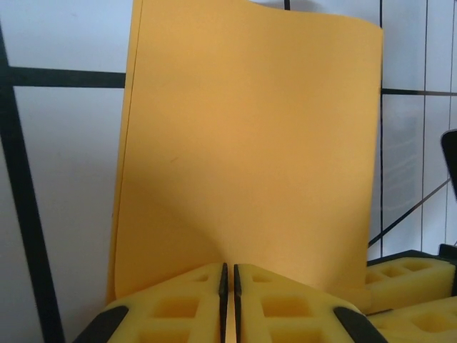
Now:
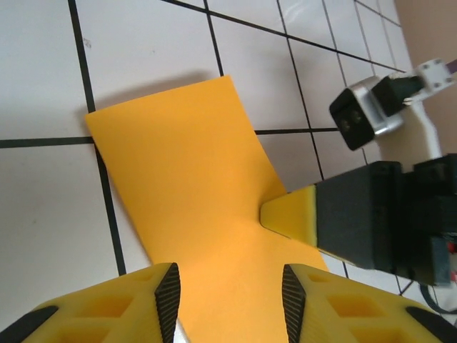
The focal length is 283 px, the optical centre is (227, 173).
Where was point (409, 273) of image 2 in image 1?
moved
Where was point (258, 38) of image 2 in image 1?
out of view
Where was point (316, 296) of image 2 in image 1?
on the gripper
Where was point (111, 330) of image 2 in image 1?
on the gripper
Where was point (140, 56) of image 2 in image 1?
out of view
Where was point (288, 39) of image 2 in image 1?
out of view
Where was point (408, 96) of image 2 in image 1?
out of view
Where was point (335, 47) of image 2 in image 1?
out of view
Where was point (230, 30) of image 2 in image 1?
out of view
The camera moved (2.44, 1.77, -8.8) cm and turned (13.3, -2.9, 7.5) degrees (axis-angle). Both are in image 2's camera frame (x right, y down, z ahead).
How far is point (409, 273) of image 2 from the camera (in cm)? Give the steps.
Same point in image 1: it moved, so can't triangulate
Estimated depth ≈ 14.9 cm
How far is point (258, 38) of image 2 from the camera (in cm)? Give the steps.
Same point in image 1: out of view, so can't triangulate
Estimated depth ≈ 25.5 cm
